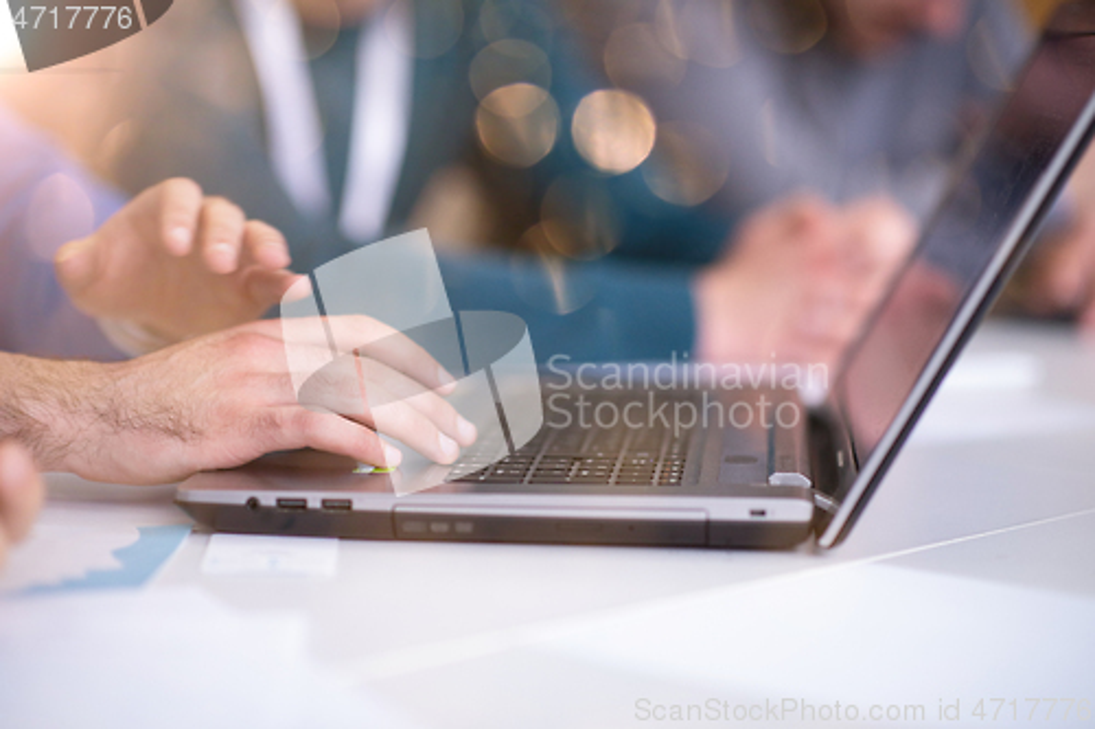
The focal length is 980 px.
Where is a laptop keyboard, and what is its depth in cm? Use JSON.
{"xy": [588, 458], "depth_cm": 43.7}
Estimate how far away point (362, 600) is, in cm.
36.4
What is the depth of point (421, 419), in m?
0.431
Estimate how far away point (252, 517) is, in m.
0.405
